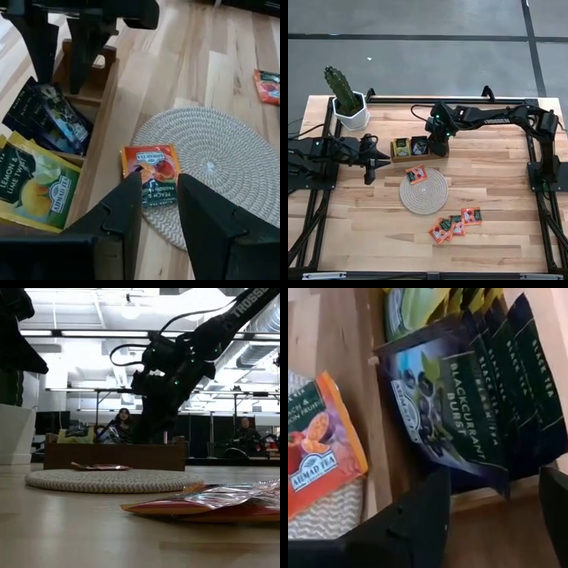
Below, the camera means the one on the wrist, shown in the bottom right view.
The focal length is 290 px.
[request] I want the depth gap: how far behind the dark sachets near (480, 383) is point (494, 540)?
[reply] Depth difference is 4.0cm.
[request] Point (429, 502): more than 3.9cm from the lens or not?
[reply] yes
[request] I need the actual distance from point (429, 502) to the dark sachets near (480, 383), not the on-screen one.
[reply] My estimate is 5.2cm.
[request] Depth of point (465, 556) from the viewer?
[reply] Point (465, 556) sits about 15.2cm away.
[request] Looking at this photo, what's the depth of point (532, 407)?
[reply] Maybe 9.9cm.
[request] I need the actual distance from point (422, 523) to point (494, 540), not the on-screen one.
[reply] About 9.7cm.
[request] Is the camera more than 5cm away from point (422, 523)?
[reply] yes
